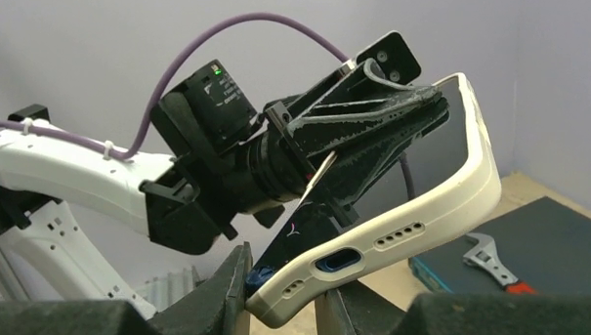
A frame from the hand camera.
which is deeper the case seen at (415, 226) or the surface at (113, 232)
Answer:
The surface at (113, 232)
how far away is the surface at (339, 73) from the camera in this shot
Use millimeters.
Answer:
296 mm
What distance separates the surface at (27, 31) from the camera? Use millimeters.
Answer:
623 mm
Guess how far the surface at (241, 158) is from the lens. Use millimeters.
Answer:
318 mm
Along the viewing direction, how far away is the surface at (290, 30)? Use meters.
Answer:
0.72 m
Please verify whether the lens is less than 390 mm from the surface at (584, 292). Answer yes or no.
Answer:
No
